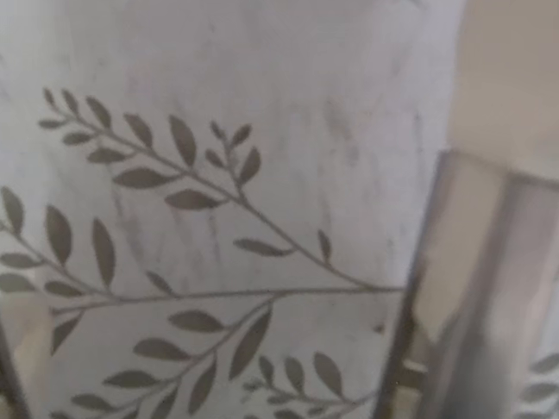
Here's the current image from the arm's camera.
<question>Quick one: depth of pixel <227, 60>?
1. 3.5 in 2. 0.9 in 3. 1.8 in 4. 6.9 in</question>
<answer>1. 3.5 in</answer>
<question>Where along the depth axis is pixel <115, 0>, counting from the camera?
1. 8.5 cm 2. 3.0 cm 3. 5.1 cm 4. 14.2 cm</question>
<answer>1. 8.5 cm</answer>
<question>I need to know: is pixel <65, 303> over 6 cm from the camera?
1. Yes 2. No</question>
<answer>1. Yes</answer>
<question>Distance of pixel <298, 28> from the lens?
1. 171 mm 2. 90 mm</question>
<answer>2. 90 mm</answer>
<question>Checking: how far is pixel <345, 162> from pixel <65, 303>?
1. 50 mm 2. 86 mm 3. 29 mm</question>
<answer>1. 50 mm</answer>
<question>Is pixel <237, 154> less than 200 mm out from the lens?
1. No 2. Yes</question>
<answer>2. Yes</answer>
